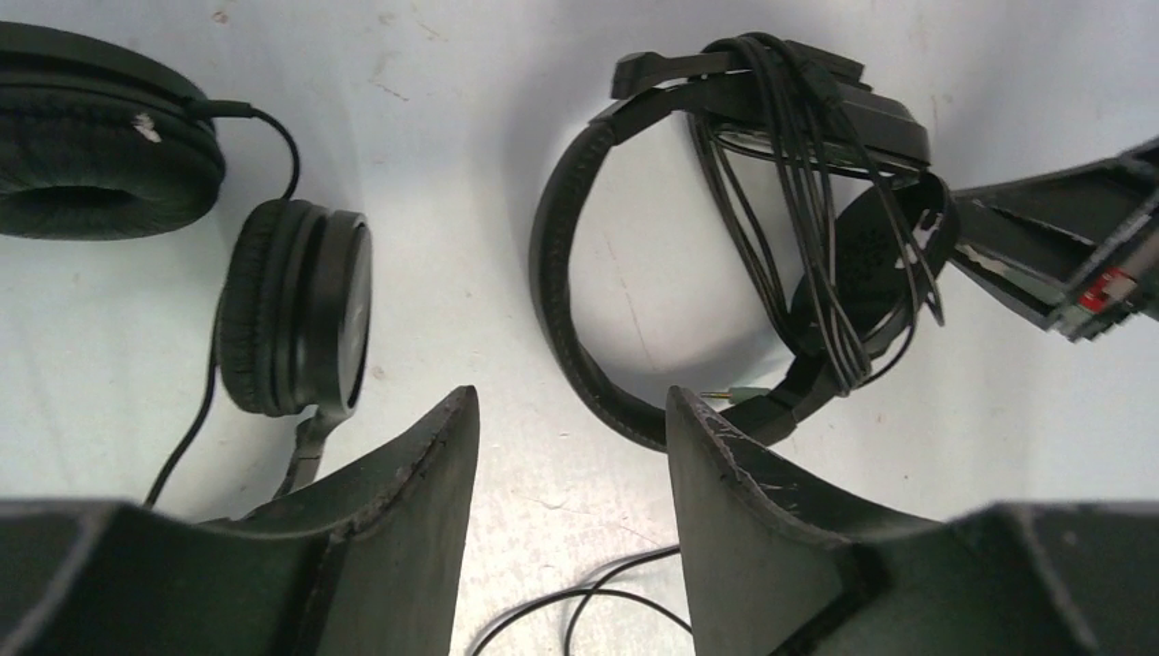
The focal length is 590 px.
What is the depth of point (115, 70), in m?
0.142
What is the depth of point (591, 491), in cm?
26.8
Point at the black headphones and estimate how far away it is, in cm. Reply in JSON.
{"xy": [110, 153], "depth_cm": 14.2}
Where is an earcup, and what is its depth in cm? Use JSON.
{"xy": [254, 280], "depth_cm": 15.5}
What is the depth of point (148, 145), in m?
0.146
